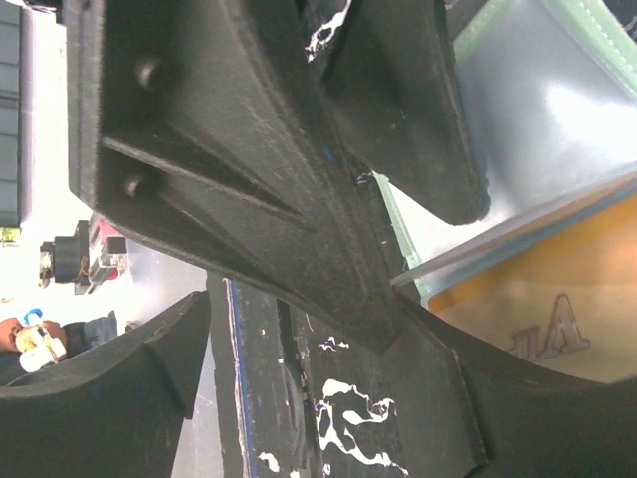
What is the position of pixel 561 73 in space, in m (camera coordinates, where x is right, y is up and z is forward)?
(0.077, 0.052, 0.139)

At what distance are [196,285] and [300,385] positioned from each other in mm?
192

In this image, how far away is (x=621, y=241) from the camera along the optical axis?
0.123 meters

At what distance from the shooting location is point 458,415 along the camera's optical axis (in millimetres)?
79

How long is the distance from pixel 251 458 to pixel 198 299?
0.238 metres

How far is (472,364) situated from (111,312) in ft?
2.882

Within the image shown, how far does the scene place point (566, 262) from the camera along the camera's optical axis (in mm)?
135

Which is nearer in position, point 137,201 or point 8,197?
point 137,201

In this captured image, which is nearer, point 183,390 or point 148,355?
point 148,355

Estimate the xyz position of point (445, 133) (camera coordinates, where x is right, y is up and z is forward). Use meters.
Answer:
(0.043, 0.036, 0.150)

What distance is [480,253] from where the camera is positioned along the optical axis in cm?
16.1

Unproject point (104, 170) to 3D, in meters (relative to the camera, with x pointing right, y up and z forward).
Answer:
(-0.048, 0.015, 0.095)

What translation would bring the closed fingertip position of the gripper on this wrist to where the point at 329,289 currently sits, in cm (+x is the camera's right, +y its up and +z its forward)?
(1.1, 0.9, -4.8)

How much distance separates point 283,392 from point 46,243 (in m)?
0.901

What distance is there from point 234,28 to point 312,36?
0.204 metres

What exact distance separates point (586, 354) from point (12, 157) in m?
2.439

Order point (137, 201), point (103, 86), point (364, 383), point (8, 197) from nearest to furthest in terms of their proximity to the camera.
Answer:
1. point (103, 86)
2. point (137, 201)
3. point (364, 383)
4. point (8, 197)

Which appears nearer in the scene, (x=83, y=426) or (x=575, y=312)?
(x=83, y=426)

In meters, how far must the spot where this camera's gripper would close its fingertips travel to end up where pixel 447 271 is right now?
0.065

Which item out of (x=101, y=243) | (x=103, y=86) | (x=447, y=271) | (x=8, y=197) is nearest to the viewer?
(x=103, y=86)

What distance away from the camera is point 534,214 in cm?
14.3

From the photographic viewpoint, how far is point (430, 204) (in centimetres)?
16.4

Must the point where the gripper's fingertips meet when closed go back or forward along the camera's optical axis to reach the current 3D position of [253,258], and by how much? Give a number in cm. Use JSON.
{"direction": "back", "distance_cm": 4.2}

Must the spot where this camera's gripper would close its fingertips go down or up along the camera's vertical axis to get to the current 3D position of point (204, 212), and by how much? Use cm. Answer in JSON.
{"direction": "up", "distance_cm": 2.7}

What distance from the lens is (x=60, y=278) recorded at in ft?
3.137

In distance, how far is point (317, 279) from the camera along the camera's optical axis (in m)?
0.101

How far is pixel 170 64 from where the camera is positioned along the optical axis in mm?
90
